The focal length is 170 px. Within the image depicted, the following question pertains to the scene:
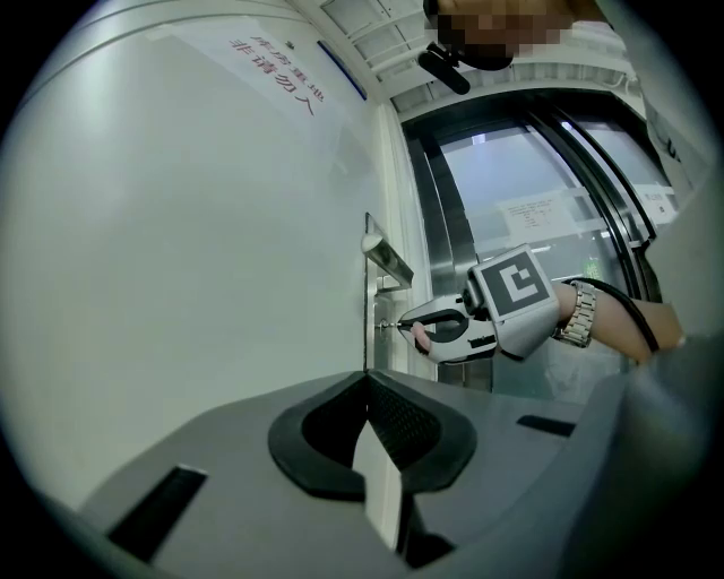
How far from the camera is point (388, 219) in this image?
370 mm

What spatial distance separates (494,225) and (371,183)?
1.983 ft

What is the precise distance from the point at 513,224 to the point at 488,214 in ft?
0.38

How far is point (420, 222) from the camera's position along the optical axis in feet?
1.42

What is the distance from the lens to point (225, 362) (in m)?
0.09

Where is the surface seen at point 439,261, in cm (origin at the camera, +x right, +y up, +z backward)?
(29.9, 10.4, -61.4)

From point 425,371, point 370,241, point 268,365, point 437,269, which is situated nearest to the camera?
point 268,365

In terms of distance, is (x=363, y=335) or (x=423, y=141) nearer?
(x=363, y=335)

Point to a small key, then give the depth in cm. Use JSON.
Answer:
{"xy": [386, 325], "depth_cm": 26.6}

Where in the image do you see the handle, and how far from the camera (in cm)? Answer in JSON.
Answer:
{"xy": [385, 257], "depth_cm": 17.2}

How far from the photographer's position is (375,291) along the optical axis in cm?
25.4

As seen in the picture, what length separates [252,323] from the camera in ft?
0.38

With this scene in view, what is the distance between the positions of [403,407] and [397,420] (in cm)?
1.1

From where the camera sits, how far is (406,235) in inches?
14.36

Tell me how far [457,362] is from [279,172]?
0.25m

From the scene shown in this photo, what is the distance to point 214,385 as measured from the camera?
0.264 ft

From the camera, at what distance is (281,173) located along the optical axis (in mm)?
150

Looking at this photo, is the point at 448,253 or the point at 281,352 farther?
the point at 448,253

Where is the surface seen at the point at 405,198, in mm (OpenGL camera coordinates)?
(116, 236, -406)
